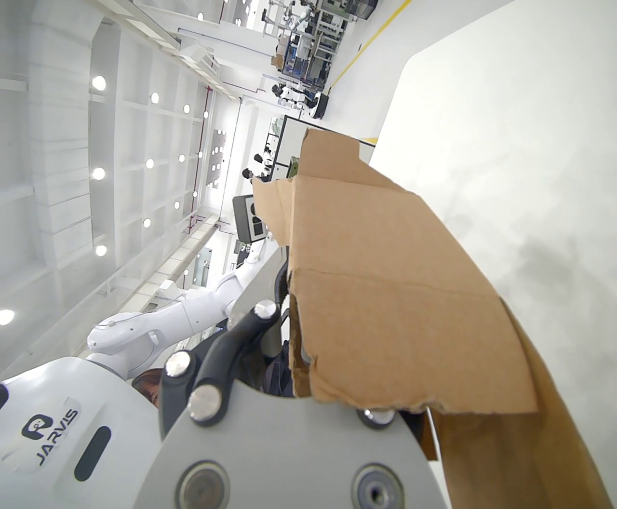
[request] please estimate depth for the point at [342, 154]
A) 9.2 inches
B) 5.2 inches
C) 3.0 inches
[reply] B)
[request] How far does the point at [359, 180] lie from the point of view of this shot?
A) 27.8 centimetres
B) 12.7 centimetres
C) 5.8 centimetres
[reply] B)
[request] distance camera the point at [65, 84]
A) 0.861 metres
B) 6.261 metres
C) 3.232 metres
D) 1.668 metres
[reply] C)
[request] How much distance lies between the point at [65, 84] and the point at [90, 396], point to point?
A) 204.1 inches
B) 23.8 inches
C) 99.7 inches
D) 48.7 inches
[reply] A)
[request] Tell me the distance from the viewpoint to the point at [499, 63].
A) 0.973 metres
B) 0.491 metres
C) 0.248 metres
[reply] C)
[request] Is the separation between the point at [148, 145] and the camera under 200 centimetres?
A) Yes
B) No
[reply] B)
